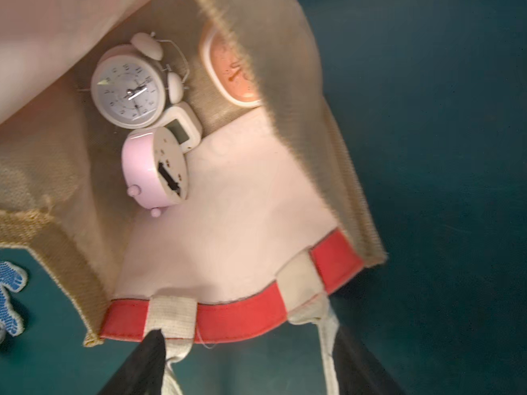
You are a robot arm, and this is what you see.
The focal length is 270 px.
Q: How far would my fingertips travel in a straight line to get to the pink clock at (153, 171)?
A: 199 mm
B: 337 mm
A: A
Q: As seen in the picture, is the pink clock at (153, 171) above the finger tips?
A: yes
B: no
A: A
